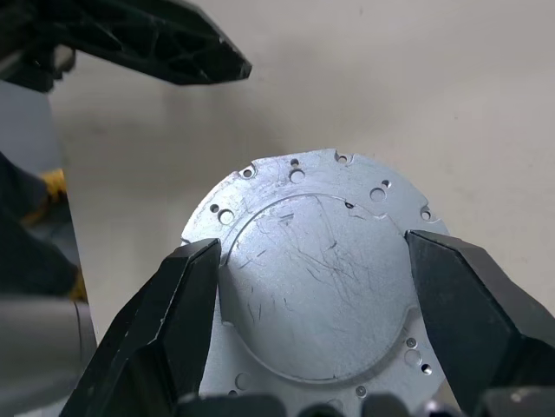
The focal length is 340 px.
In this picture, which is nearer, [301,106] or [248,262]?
[248,262]

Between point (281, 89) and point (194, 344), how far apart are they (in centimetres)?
14.4

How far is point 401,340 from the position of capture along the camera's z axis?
93 millimetres

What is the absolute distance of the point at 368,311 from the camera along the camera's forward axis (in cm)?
9.4

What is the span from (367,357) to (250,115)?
0.415 feet

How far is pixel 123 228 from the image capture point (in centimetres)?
15.2

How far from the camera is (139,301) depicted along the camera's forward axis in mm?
66

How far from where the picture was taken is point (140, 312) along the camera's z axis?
2.52 inches

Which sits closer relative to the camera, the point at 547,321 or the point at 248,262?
the point at 547,321

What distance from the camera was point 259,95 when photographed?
0.592 feet

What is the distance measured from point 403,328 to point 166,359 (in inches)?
2.54

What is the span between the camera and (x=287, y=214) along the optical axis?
0.346ft

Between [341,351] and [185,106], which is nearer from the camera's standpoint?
[341,351]

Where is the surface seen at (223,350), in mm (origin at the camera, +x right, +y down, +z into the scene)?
(-14, 39, 94)

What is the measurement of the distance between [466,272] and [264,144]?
115 mm

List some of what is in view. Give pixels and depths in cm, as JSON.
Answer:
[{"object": "lid", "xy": [321, 279], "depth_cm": 9.7}]

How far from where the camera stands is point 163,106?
177 mm

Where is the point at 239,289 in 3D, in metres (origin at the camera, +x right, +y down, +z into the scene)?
(-0.009, 0.023, 0.097)
